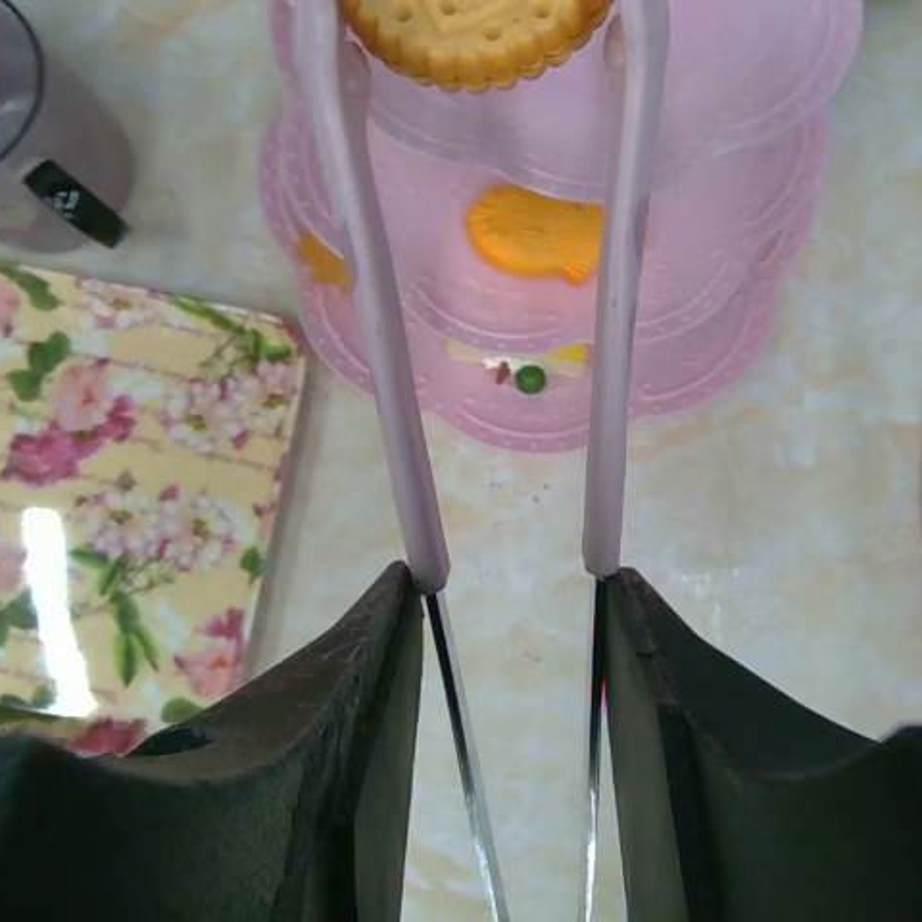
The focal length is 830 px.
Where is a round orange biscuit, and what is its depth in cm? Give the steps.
Position in the image: (473, 47)
Opposite edges: (365, 46), (581, 46)
Apparent span = 581 - 365 = 216 px
True span: about 3.3 cm
Depth = focal length * true span / apparent span = 830 * 3.3 / 216 = 12.7 cm
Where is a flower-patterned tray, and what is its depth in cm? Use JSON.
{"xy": [14, 427], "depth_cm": 39.1}
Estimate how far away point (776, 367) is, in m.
0.41
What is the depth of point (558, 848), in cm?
38.8
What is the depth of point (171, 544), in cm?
39.0
